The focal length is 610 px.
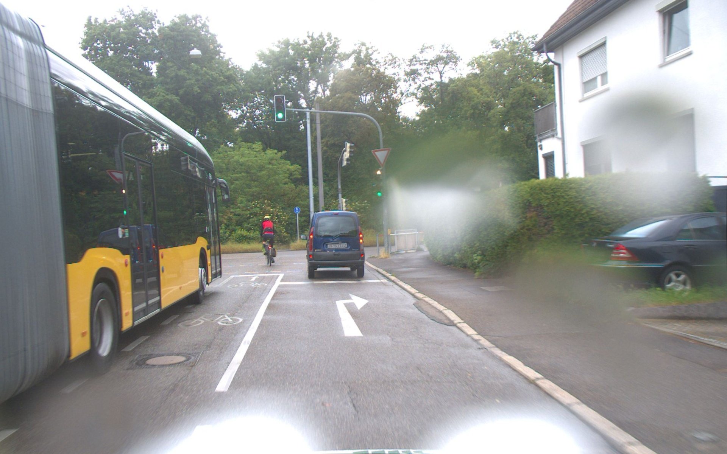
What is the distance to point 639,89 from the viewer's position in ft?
56.8

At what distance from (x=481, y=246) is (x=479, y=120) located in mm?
46078

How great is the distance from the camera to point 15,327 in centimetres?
466

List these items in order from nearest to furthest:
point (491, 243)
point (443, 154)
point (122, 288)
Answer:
point (122, 288), point (491, 243), point (443, 154)

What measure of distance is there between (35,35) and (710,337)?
26.4 ft

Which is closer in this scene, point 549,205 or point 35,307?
point 35,307

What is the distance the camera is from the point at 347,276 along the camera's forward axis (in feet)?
57.8

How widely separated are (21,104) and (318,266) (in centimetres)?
1247

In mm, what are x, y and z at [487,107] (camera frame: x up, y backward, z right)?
(10320, -57166, 10991)

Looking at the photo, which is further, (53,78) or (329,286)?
(329,286)

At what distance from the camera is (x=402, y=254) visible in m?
27.1

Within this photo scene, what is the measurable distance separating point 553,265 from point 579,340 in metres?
4.80

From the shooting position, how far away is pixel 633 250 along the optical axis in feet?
31.5

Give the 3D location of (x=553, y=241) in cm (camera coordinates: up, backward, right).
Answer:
(-34, -1243, 375)

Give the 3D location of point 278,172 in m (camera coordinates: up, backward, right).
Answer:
(3.75, -47.26, -7.07)

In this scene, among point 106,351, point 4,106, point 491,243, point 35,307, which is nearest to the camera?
point 4,106

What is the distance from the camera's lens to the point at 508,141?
159ft

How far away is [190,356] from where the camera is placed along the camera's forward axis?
719 centimetres

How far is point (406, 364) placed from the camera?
22.3 ft

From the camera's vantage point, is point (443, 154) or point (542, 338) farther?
point (443, 154)

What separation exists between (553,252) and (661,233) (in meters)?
2.60

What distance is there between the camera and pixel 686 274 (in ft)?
32.9

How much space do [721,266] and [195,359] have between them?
332 inches
